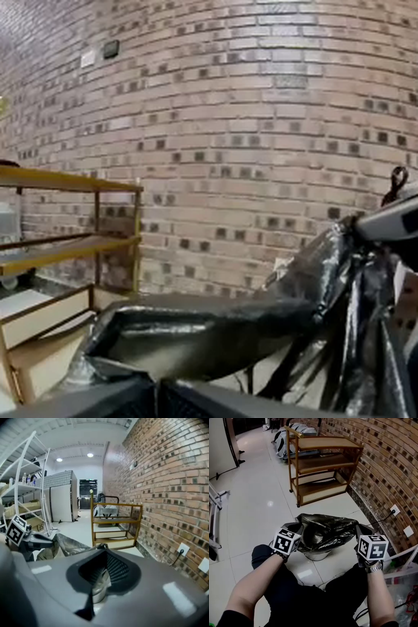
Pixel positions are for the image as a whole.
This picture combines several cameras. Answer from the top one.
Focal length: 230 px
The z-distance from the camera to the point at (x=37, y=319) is 0.66 metres.
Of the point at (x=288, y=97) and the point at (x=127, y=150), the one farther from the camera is the point at (x=127, y=150).
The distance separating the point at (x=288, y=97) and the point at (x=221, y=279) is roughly 0.75 metres.
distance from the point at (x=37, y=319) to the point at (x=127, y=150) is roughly 0.83 metres
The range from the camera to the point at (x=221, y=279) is 0.92 metres.
